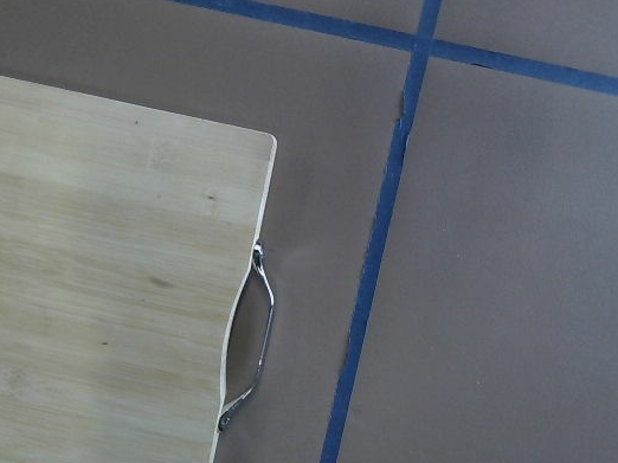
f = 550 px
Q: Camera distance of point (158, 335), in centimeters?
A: around 33.0cm
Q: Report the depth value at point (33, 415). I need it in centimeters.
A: around 33.6cm
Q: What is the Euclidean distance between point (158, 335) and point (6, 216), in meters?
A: around 0.114m
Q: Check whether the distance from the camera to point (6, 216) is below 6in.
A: no
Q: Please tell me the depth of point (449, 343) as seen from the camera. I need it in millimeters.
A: around 335mm
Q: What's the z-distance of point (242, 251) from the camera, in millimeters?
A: around 326mm
